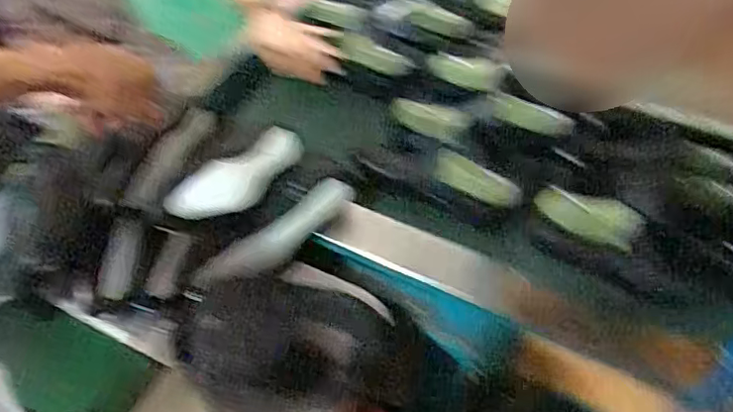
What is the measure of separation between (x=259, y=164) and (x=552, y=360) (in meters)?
0.491

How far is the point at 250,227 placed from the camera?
0.714 metres

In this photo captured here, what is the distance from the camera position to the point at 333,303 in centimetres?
72.5

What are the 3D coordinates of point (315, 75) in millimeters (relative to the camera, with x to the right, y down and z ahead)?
(-95, -242, 1070)

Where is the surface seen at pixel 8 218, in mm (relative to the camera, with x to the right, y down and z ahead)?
(-480, 17, 772)

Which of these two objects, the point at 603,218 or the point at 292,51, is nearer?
the point at 603,218

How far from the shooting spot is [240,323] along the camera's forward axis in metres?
0.735

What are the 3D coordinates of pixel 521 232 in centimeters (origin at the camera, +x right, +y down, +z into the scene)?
(23.3, 3.9, 86.6)

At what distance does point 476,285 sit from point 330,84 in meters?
0.460

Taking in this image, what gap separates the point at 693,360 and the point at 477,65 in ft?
1.977

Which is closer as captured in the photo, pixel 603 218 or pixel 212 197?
pixel 212 197

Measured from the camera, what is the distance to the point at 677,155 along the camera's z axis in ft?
2.908

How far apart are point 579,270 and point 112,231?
64.2 cm

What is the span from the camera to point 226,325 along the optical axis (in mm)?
734

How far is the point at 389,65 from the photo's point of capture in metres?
1.066

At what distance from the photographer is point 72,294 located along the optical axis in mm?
743

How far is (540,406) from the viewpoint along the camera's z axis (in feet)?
2.886

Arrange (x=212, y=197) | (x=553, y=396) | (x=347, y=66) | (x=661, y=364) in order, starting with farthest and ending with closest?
(x=347, y=66) > (x=553, y=396) > (x=661, y=364) > (x=212, y=197)

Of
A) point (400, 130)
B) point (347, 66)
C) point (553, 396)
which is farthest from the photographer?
point (347, 66)

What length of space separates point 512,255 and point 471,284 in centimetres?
7.7

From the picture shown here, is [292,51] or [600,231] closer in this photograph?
[600,231]

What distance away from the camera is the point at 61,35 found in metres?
1.061

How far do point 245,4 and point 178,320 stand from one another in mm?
659
